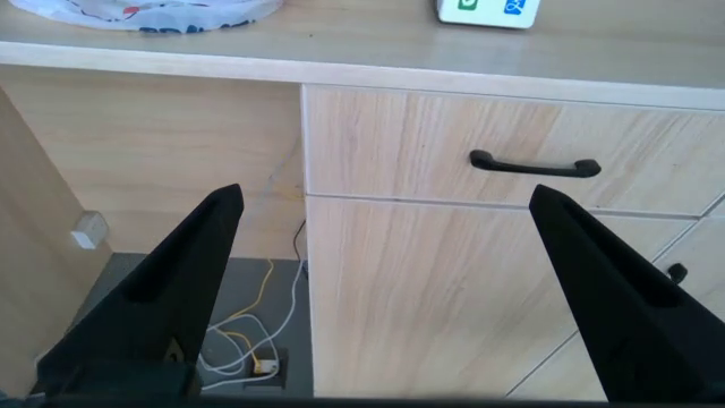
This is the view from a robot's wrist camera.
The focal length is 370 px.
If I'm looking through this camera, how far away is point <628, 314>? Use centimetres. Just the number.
8.4
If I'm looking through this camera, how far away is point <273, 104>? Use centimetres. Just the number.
88.1
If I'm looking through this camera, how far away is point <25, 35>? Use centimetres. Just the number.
29.5
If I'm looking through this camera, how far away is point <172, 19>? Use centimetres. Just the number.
31.4
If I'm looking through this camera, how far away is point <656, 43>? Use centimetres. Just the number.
37.3
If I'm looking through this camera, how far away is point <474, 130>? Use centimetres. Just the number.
33.3
